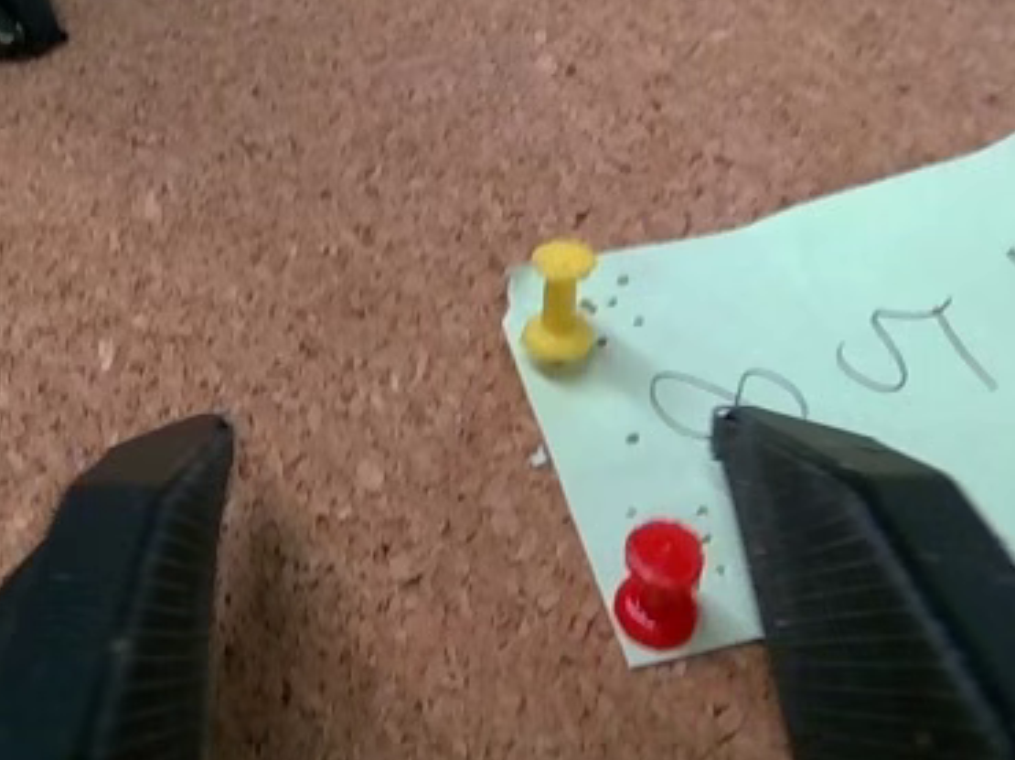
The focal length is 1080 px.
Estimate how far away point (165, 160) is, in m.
0.148
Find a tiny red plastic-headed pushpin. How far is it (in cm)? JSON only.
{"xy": [659, 583], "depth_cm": 9.2}
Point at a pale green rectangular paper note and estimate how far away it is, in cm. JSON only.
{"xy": [931, 377], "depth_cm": 11.6}
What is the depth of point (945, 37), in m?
0.156
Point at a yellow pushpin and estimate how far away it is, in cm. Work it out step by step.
Position in the image: (558, 297)
Opposite edges: (559, 240), (559, 369)
Span in the image = 369 - 240 = 129 px
True span ≈ 1.4 cm
Distance = focal length * true span / span in the image = 1080 * 1.4 / 129 = 11.7 cm
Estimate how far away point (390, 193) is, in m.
0.141
